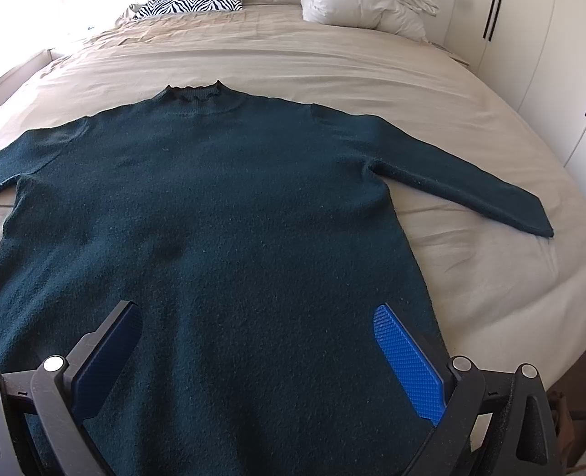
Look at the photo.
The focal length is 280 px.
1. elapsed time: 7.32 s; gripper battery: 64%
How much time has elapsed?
7.32 s
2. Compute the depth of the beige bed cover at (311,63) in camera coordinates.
55.8 centimeters
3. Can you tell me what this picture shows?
A dark teal long-sleeved top is laid out flat on a bed with a beige cover, with two gripper fingers in the foreground and white pillows or bedding at the far end.
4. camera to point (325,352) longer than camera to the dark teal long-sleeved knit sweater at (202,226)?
no
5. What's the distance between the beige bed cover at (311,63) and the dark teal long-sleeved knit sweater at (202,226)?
50.8 centimeters
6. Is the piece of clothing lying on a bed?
Yes, it is spread out on the bed.
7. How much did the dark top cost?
I can't tell its price from the photo.
